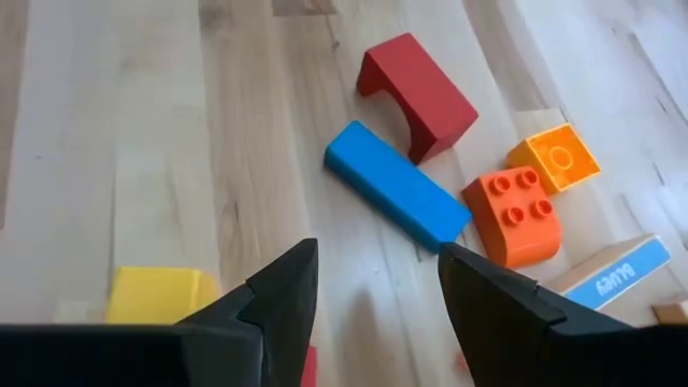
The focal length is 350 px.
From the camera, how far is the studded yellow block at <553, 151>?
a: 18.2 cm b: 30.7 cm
a: 18.2 cm
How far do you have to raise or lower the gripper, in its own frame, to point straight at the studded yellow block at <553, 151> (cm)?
1.4 cm up.
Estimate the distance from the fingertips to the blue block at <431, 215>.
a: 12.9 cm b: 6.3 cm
b: 6.3 cm
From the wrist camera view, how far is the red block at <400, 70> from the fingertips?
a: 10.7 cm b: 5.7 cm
a: 10.7 cm
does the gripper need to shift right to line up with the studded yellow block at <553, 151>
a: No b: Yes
b: Yes
